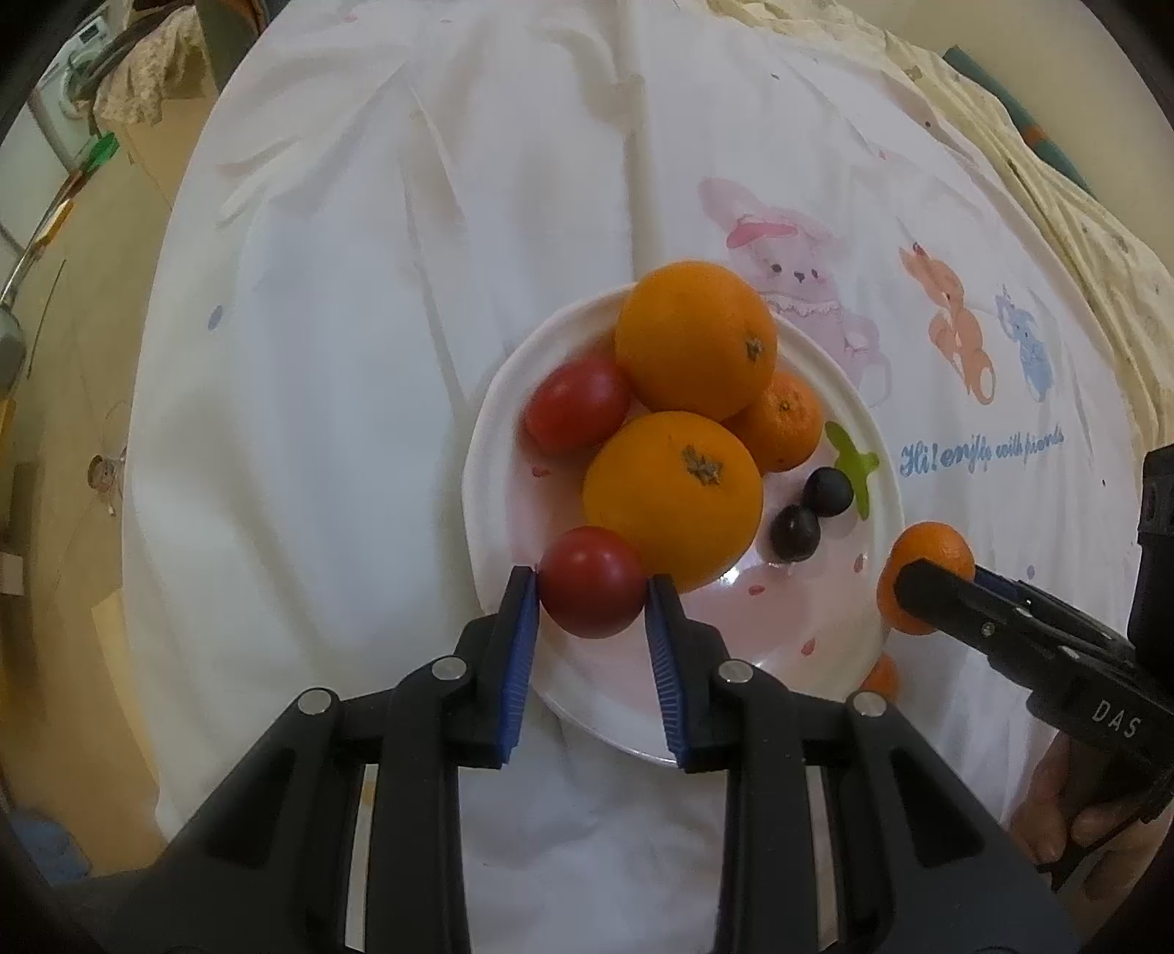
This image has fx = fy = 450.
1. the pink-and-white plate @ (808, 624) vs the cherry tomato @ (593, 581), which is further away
The pink-and-white plate
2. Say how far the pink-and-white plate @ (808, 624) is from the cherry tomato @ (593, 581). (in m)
About 0.125 m
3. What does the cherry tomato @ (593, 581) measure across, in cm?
About 2.9 cm
